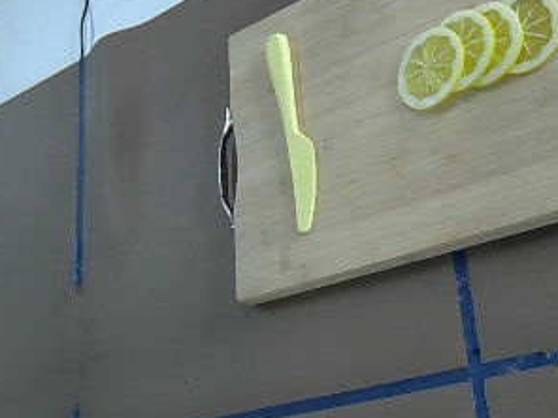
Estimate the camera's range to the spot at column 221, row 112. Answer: It's roughly 30.3 inches from the lens.
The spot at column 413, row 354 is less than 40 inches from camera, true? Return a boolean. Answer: true
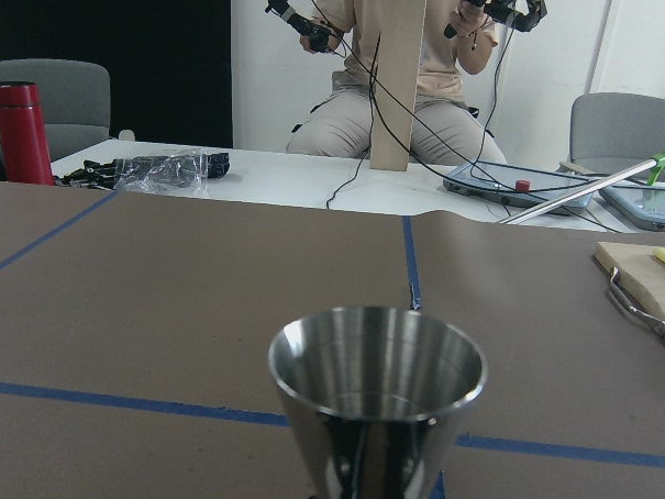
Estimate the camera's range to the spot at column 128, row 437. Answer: It's roughly 12.0 inches from the lens.
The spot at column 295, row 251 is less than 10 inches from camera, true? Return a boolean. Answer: false
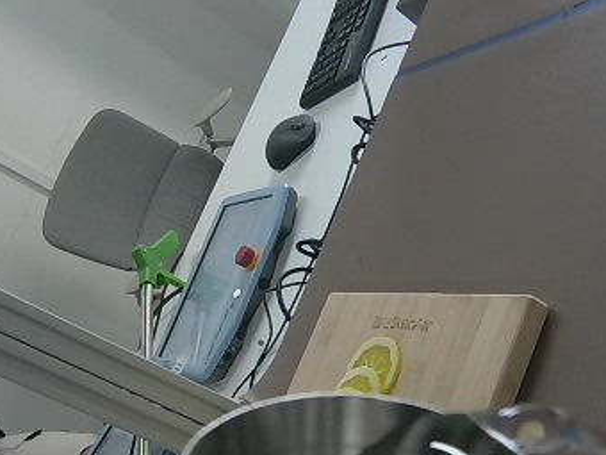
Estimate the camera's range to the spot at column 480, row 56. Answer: It's roughly 29.3 inches from the lens.
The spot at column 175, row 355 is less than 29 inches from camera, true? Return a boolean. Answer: false
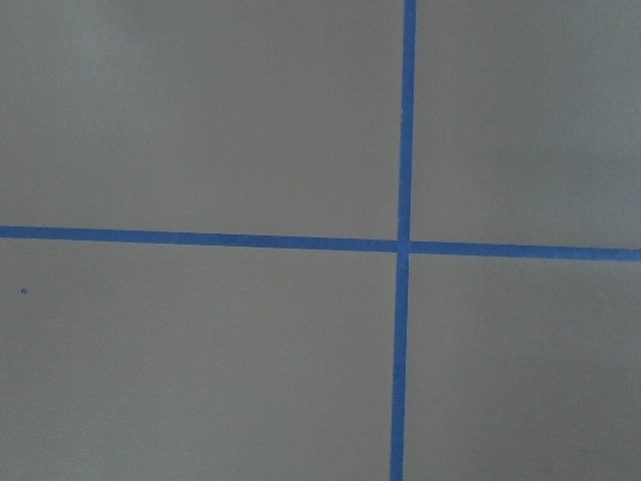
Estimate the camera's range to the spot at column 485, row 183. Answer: It's roughly 14.7 inches from the lens.
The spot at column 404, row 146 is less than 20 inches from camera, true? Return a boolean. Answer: true
